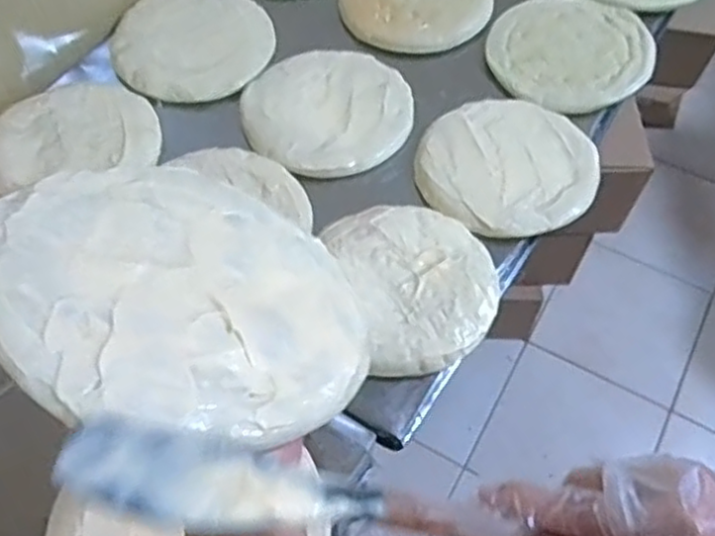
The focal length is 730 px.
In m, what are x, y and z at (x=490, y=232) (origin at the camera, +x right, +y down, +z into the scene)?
(0.142, -0.037, 0.777)

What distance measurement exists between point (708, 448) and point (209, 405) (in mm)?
1371

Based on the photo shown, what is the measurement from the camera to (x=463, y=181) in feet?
2.65

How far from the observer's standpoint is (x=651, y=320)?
1.55m

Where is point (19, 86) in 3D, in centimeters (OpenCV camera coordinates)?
(-41.8, -22.5, 90.4)

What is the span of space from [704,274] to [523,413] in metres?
0.55

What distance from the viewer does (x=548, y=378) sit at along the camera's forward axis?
1.48 metres

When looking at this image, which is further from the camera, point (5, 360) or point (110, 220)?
point (110, 220)

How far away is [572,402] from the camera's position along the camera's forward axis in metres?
1.47

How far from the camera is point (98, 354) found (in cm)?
31.6

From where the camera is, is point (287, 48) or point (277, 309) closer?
point (277, 309)

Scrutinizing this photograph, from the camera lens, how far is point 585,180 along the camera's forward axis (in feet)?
2.66

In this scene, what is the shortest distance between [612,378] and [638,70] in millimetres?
763

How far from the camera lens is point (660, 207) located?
66.21 inches

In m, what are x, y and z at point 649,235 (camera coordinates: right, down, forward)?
(0.652, -0.072, 1.635)

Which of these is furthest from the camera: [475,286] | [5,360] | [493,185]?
[493,185]

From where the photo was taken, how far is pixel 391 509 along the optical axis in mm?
294

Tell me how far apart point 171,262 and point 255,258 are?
0.05 meters

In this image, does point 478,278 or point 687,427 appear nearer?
point 478,278

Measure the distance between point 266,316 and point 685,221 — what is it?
1.55 meters

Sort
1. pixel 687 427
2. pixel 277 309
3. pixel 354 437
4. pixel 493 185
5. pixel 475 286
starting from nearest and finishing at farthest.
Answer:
pixel 277 309 < pixel 354 437 < pixel 475 286 < pixel 493 185 < pixel 687 427

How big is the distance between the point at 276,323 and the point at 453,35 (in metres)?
0.69

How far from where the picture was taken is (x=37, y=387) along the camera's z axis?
0.993ft
